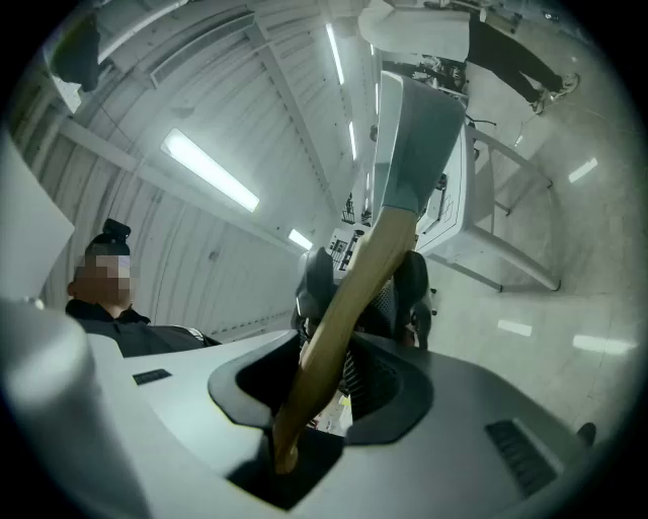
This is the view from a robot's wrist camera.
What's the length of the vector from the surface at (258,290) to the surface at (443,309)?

3.39 meters

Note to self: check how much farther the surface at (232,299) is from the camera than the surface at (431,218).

1.78 meters

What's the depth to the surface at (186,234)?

1.42 meters

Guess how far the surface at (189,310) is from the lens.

1.73 meters

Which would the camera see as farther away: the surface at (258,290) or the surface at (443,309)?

The surface at (258,290)

